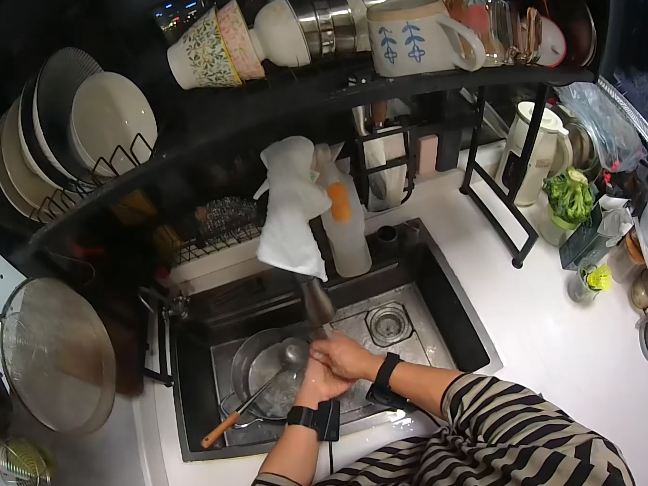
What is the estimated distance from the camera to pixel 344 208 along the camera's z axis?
507mm

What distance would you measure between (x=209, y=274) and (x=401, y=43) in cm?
75.2

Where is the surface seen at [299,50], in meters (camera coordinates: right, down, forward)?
(-0.030, -0.238, 0.304)

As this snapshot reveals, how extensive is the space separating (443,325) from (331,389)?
0.399m

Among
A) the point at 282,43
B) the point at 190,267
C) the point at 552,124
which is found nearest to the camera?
the point at 282,43

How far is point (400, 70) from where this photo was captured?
24.6 cm

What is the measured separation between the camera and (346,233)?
54.8 cm

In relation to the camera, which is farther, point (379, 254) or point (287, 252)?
point (379, 254)

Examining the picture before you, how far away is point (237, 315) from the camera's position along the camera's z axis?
2.448ft

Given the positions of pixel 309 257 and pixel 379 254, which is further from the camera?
pixel 379 254

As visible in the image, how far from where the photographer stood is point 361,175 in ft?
1.902

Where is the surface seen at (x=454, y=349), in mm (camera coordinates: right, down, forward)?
(342, 276, 672)

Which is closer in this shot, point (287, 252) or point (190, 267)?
point (287, 252)

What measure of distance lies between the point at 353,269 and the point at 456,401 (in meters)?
0.376

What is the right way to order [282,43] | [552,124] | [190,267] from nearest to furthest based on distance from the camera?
1. [282,43]
2. [552,124]
3. [190,267]

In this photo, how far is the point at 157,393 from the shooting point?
0.571 m

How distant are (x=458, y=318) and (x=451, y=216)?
0.947 ft

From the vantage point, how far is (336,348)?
47.0 centimetres

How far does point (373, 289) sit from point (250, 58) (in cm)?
90.0

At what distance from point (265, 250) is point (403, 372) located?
0.267 m

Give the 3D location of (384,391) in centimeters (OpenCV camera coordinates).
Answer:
(9.6, 23.6, 41.3)

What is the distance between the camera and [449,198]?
0.785 metres

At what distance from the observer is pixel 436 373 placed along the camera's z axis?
0.359m
